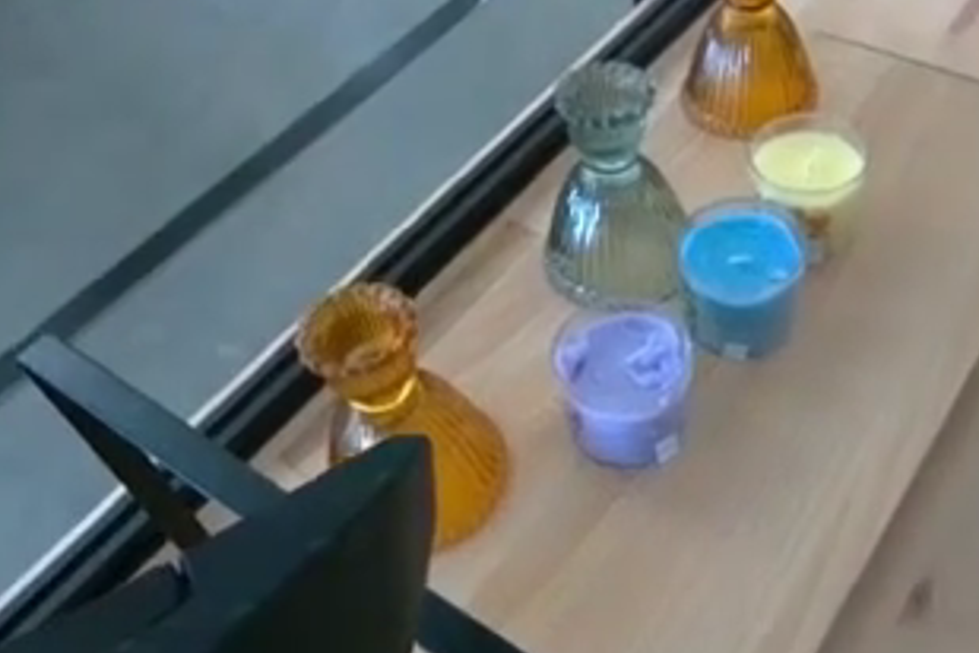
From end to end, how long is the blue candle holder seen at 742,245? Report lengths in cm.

6.5 centimeters

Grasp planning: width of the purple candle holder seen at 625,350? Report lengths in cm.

4.5 centimeters

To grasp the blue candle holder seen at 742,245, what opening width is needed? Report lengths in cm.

4.4 centimeters

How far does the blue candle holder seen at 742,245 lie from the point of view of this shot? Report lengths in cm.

41.1 centimeters

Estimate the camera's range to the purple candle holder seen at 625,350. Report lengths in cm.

38.3 centimeters

